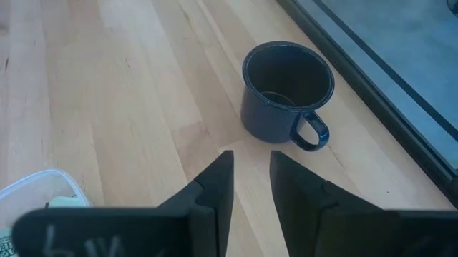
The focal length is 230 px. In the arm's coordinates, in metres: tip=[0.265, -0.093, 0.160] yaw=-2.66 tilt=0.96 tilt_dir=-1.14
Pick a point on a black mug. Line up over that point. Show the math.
Black mug: at (288, 78)
Going straight down, the gripper lands at: (229, 234)
Error right in the image ≈ 0.077 m
Error up in the image ≈ 0.186 m
Image right, in the arm's axes = (cos(yaw), sin(yaw)) = (cos(-2.66), sin(-2.66)) = (-0.886, -0.463)
Image up, in the arm's axes = (-sin(yaw), cos(yaw)) = (0.463, -0.886)
Move = error right * image right + error up * image up = 0.077 * (-0.886, -0.463) + 0.186 * (0.463, -0.886) = (0.018, -0.200) m
New position = tip + move = (0.265, -0.093) + (0.018, -0.200) = (0.283, -0.293) m
Length of the move = sqrt(0.018^2 + (-0.200)^2) = 0.201 m
Lined up before the move (within 0.02 m)? 0.201 >= 0.02, so no
